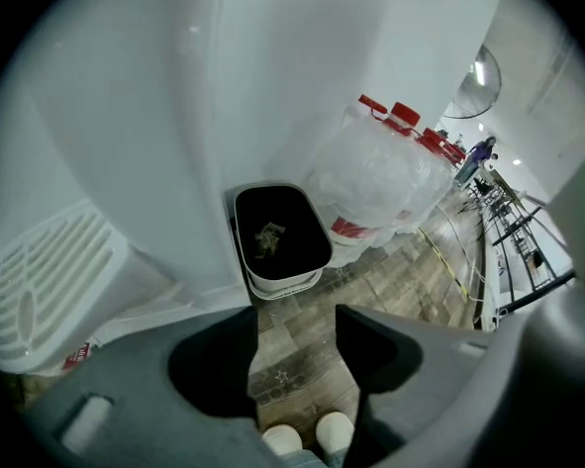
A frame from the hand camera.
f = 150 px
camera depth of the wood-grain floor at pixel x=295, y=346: 37 centimetres
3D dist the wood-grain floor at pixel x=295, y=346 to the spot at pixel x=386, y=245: 61 centimetres
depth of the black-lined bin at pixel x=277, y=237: 38 centimetres
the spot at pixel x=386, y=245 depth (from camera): 66 centimetres
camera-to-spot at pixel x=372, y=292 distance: 51 centimetres
